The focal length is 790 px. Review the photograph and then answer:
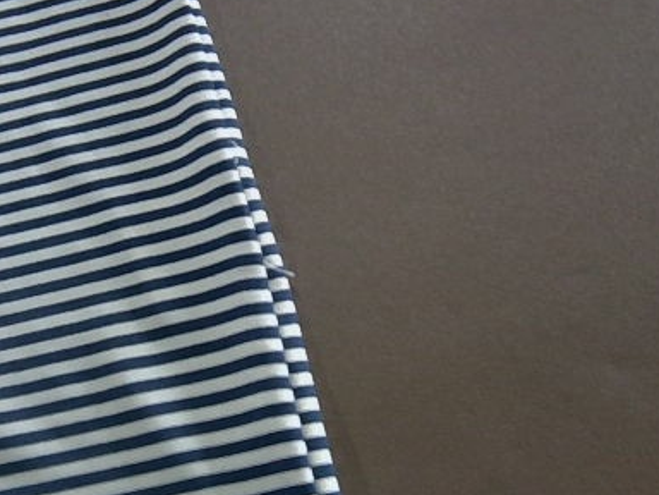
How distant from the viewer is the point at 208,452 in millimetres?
185

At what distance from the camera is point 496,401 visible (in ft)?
0.61

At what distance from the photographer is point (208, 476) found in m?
0.18

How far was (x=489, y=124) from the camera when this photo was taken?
8.32 inches

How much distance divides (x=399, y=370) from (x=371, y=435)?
17 millimetres

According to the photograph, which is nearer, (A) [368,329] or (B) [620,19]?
(A) [368,329]

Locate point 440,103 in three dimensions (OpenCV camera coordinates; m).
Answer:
(0.029, -0.038, 0.215)

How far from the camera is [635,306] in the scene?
0.19 meters

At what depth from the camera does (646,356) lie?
0.19 metres

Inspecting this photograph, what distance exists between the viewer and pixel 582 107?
21.1cm

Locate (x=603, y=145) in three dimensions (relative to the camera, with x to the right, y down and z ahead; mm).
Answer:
(69, -26, 207)

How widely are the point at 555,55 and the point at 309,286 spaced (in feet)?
0.29

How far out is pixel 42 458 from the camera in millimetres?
189

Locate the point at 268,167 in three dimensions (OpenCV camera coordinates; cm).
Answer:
(-1.6, -2.1, 21.2)

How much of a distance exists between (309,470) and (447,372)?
4.0 centimetres

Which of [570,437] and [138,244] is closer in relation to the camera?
[570,437]

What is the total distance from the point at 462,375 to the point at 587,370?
0.03 m

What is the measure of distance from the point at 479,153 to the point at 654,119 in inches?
1.74

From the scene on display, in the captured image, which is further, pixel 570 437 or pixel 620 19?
pixel 620 19

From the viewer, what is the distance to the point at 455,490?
0.18m

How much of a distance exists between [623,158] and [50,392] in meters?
0.15
